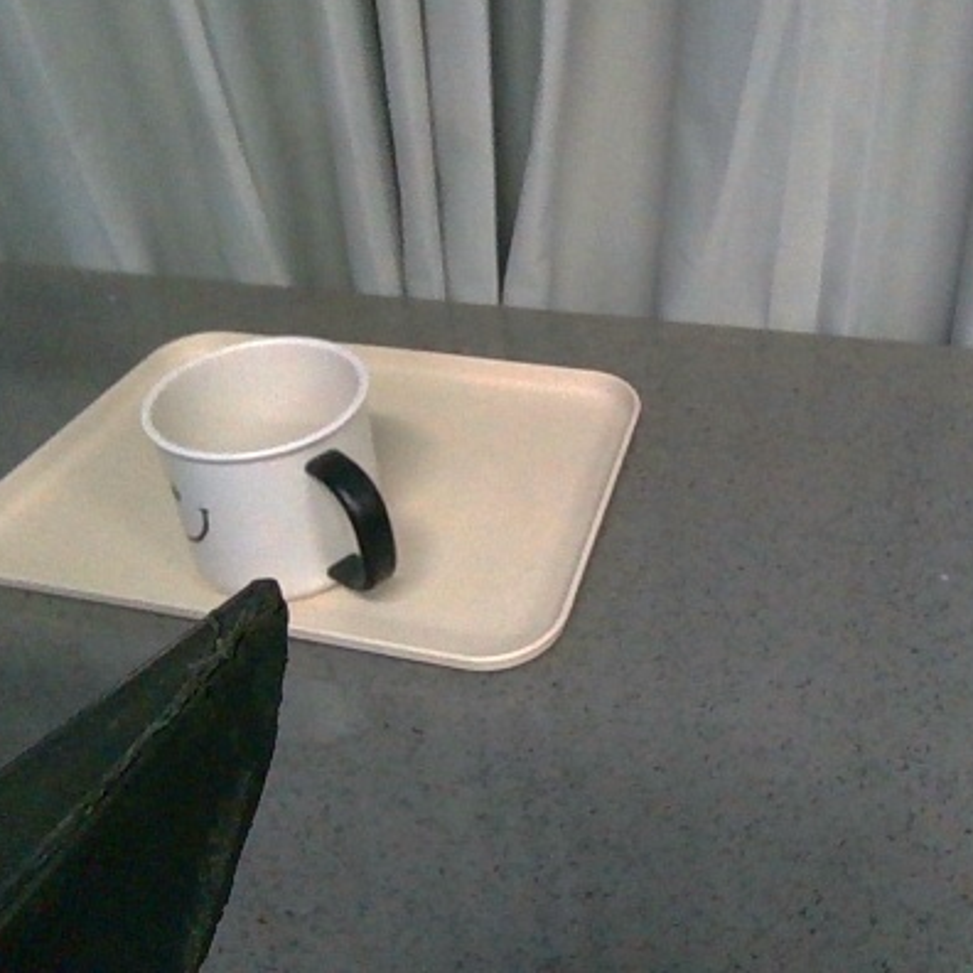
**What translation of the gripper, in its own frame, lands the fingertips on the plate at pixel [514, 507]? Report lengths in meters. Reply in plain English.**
The TCP reaches the plate at pixel [514, 507] after a tool-frame translation of 0.058m to the left, 0.226m down and 0.322m forward.

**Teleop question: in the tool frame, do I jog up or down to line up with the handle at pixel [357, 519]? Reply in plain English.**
For pointing at the handle at pixel [357, 519], the required vertical shift in the tool frame is down.

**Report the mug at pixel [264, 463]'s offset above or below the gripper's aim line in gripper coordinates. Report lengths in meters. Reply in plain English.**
The gripper's vertical error to the mug at pixel [264, 463], expressed in its own frame, is 0.145m down.

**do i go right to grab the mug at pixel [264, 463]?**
No

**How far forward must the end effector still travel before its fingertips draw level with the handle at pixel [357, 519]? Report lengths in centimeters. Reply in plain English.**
The gripper's remaining advance to be level with the handle at pixel [357, 519] is 23.9cm.

